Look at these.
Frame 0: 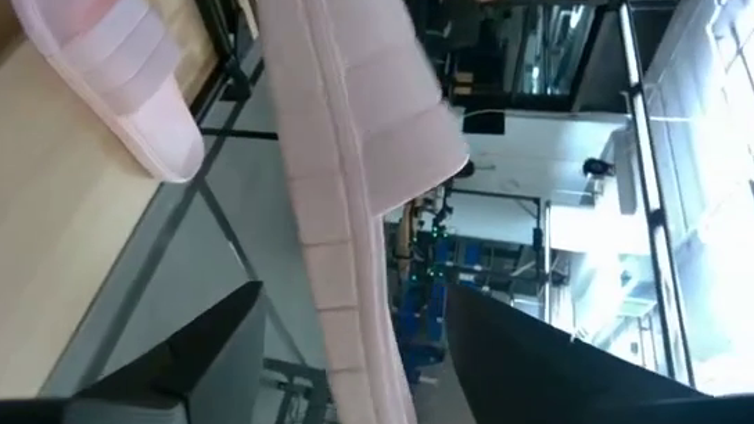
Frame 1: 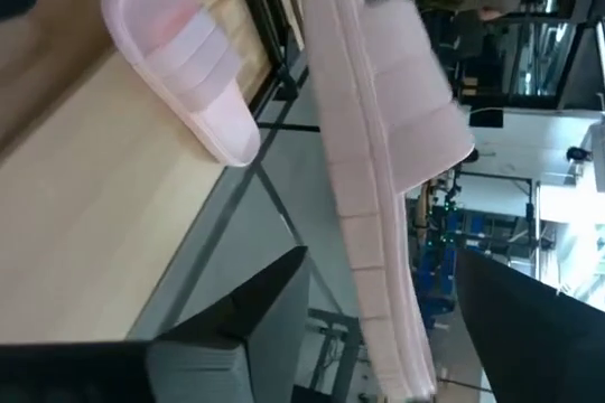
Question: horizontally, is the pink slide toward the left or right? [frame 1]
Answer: left

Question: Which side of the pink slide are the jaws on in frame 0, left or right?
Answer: right

